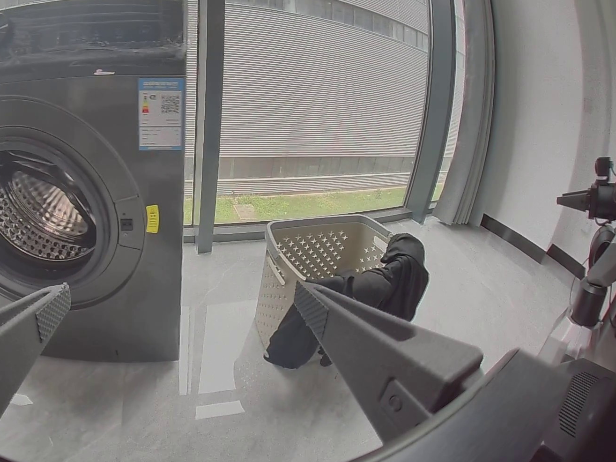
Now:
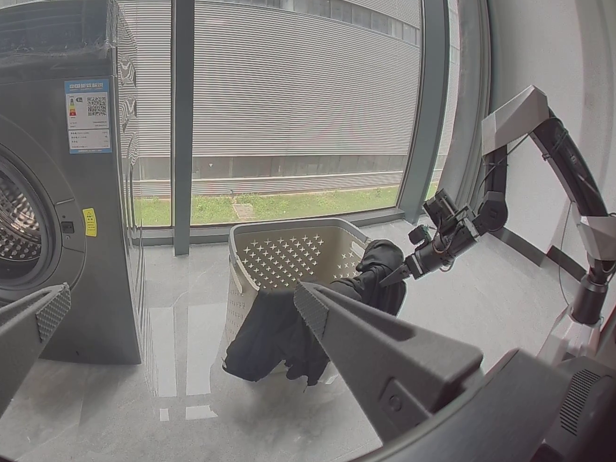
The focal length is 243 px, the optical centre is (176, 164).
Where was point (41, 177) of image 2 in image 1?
[103, 174]
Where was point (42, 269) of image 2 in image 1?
[94, 268]
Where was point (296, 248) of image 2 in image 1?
[323, 243]
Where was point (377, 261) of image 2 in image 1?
[401, 252]
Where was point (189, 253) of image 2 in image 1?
[211, 251]
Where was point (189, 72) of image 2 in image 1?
[219, 74]
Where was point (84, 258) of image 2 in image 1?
[140, 256]
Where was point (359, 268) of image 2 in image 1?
[383, 259]
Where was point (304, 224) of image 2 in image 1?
[329, 221]
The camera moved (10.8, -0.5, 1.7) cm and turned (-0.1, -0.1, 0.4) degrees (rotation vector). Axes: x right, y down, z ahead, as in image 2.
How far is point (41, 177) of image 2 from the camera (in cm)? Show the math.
In image 1: (103, 174)
Lens distortion: too large to triangulate
Depth ≈ 37.9 cm
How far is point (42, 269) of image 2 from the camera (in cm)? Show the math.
In image 1: (94, 268)
Lens distortion: too large to triangulate
Depth ≈ 43.1 cm
